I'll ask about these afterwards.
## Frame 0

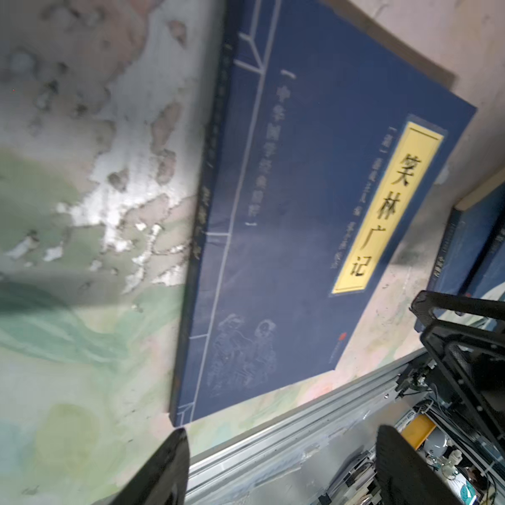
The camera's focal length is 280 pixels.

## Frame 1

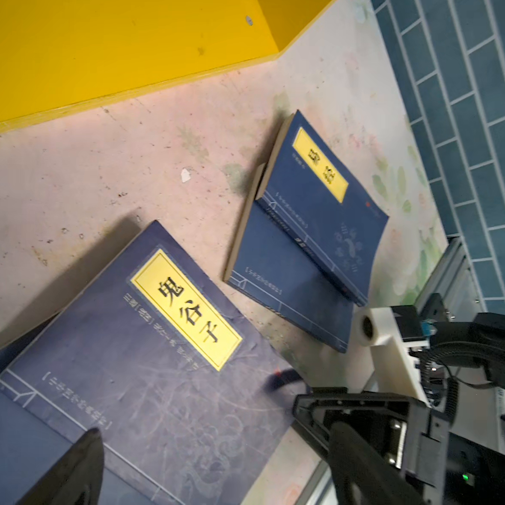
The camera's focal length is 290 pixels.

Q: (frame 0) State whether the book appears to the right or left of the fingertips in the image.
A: right
